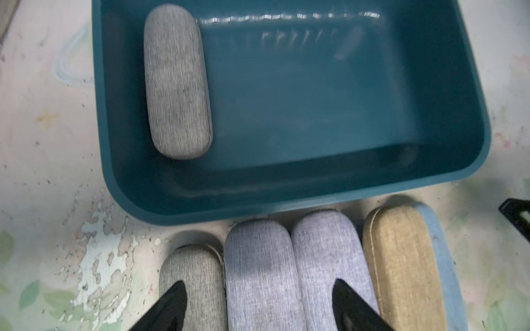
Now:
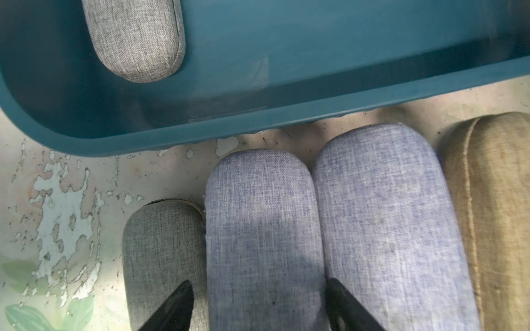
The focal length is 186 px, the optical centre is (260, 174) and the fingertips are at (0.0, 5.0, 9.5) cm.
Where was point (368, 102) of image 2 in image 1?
[325, 201]
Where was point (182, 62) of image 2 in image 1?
[209, 148]
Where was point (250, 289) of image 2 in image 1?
[255, 313]
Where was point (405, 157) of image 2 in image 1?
[341, 231]
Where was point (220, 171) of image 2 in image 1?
[232, 238]
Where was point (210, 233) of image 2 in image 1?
[229, 279]
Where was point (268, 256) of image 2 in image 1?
[265, 291]
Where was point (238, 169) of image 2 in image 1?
[243, 236]
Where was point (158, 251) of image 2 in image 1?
[189, 285]
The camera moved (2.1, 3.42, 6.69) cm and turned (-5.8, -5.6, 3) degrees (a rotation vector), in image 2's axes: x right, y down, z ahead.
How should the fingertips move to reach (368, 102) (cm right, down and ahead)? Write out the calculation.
Same point in image 1: (325, 201)
Lens distortion: small, but non-square pixels can throw off triangulation
Depth by eye ~ 8.3 cm
Right of the camera ~ 4.8 cm
Down from the camera ~ -3.0 cm
From the fingertips = (right, down, depth) - fingertips = (4.8, -3.0, 8.3) - (0.0, 5.0, 9.5) = (4.8, -8.0, -1.2) cm
Between the fingers? no
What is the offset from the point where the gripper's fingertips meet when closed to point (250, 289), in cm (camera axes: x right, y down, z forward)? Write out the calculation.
Same point in image 1: (255, 313)
Lens distortion: small
Corrected for the turn = (255, 313) rotated by (5.8, 5.6, -3) degrees = (279, 286)
Parallax in x = 279 - 250 = 29 px
Pixels from centre = 279 - 260 = 19 px
Depth = (focal length * move right - pixels from centre * move ahead) / parallax = (186 * 2.1 - 19 * 6.69) / 29 = (390.6 - 127.11) / 29 = 263.49 / 29 = 9.1 cm
Right of the camera ~ -0.5 cm
Down from the camera ~ 5.3 cm
From the fingertips = (right, down, depth) - fingertips = (-0.5, 5.3, 9.1) - (0.0, 5.0, 9.5) = (-0.5, 0.3, -0.4) cm
Between the fingers? yes
